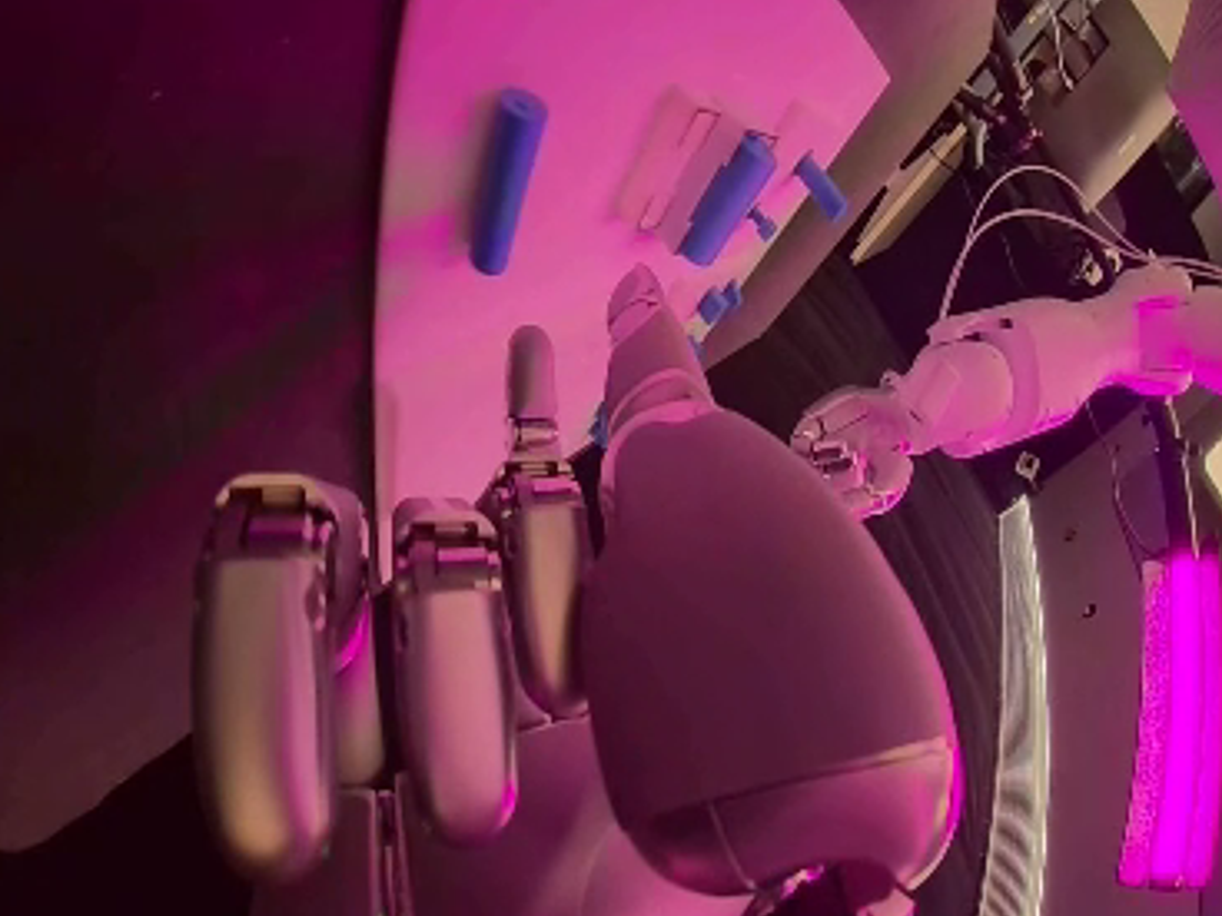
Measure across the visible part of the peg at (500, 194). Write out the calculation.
Physical size ≈ 4.8 cm
Edge pixels: (482, 270), (527, 89)
Size in the image = √((527 - 482)² + (270 - 89)²) = 187 px
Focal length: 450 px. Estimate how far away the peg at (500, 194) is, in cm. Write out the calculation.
Distance = focal length × physical size / size in the image = 450 × 4.8 / 187 = 11.6 cm
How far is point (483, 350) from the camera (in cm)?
20.1
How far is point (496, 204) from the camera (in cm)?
12.1
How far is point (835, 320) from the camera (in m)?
2.038
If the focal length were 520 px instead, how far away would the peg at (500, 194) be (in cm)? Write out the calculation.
Distance = focal length × physical size / size in the image = 520 × 4.8 / 187 = 13.3 cm
